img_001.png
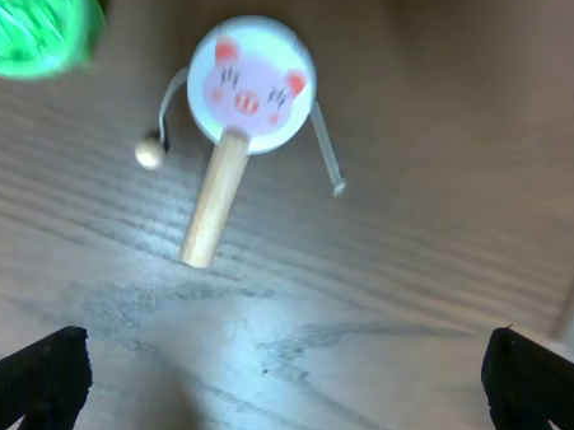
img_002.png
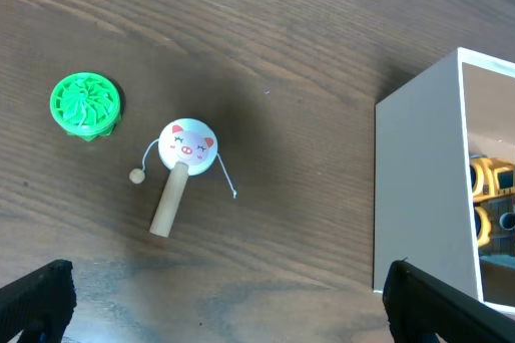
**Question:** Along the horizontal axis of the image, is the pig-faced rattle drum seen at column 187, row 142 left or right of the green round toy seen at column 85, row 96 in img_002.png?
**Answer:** Right.

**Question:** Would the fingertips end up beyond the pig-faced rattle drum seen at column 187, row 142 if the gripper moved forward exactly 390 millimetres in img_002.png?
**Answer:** Yep.

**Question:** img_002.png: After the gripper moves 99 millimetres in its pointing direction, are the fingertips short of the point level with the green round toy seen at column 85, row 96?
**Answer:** Yep.

